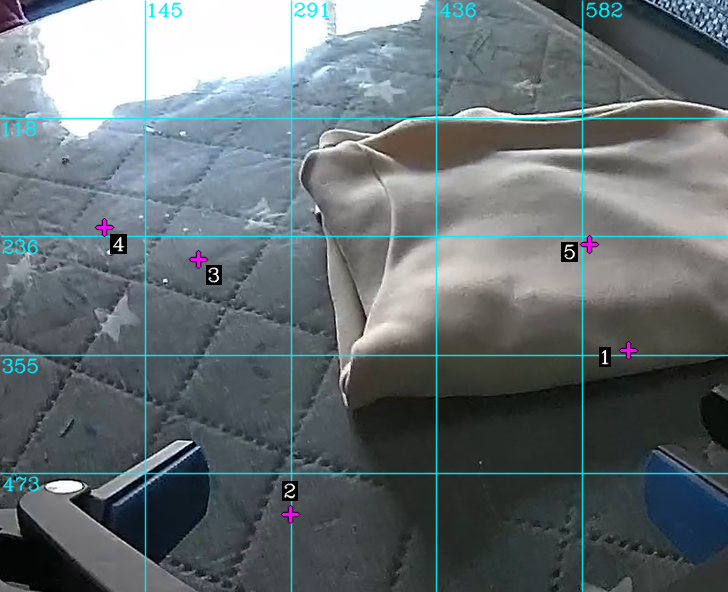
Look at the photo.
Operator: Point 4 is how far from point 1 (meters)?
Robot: Just about 0.263 metres.
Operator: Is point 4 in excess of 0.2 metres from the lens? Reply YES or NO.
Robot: YES
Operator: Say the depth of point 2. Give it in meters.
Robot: Around 0.232 metres.
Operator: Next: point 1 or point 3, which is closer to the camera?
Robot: Closer: point 1
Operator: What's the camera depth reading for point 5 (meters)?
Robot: That's 0.281 metres.
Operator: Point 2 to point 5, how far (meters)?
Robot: approx 0.167 metres
